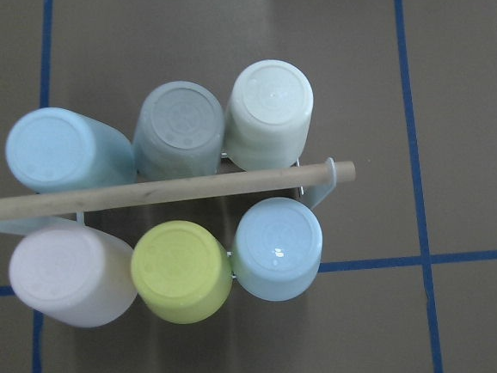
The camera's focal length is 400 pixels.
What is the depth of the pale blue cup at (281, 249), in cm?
25.6
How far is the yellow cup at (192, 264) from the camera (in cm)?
24.8
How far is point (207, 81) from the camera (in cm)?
43.8
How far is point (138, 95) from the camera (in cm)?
43.1
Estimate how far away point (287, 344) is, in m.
0.40
